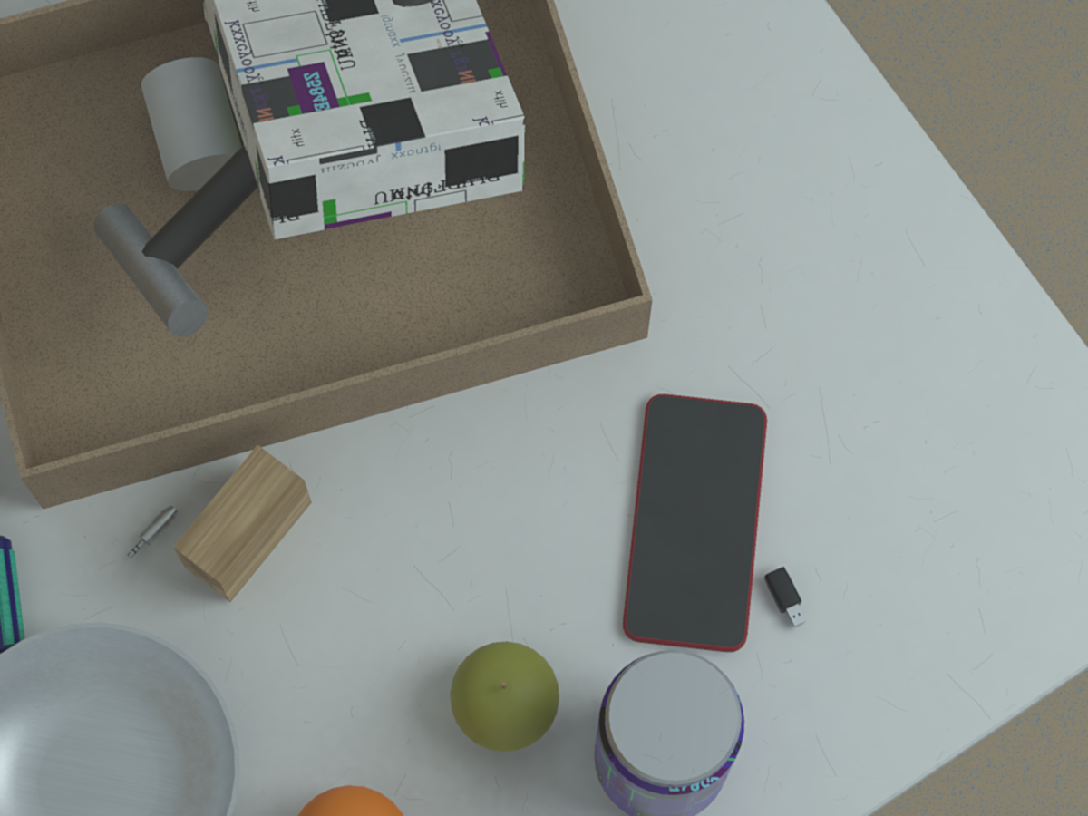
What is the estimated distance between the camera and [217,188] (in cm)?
159.1

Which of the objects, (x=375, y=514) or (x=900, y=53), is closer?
(x=375, y=514)

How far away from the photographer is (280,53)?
5.085ft

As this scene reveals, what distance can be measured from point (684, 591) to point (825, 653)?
0.095 meters

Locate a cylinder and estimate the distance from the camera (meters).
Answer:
[190,121], 1.647 meters

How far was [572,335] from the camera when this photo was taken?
161.4 centimetres

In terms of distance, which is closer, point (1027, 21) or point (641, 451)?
point (641, 451)

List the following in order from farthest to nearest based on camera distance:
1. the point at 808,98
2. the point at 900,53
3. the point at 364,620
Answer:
1. the point at 900,53
2. the point at 808,98
3. the point at 364,620

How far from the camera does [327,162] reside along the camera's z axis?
1498mm

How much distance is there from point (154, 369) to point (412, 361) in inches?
7.27

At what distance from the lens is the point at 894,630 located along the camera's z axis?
1.609 meters

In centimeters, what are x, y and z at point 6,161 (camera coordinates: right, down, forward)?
(-35.3, -16.2, 169.5)

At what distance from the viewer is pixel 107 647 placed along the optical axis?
157.9cm

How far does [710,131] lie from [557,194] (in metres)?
0.112

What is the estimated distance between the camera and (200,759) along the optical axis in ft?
5.155

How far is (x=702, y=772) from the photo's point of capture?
1.437 metres

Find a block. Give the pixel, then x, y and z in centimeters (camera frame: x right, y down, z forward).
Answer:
[243,523], at (-18.3, 7.0, 157.1)

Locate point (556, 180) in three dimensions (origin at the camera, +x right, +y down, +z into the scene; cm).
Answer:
(0.8, -14.9, 169.2)

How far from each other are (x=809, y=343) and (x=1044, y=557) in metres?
0.202
